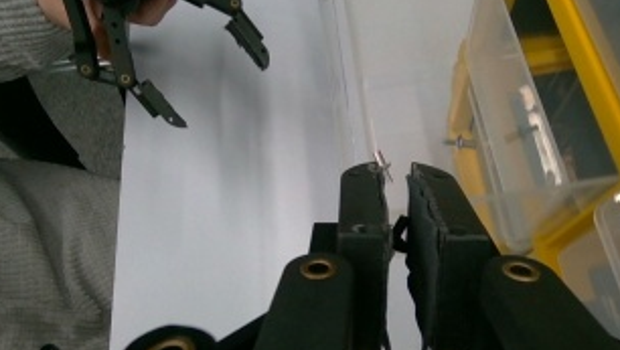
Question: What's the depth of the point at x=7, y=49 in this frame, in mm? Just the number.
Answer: 382

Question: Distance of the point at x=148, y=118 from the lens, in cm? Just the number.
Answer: 43.4

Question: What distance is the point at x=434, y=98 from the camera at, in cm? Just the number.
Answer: 38.7

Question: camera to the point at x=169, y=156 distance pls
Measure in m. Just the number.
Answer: 0.414

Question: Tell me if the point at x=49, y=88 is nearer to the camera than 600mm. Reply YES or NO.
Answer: NO

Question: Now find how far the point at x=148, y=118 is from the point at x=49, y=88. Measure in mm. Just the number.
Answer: 1139

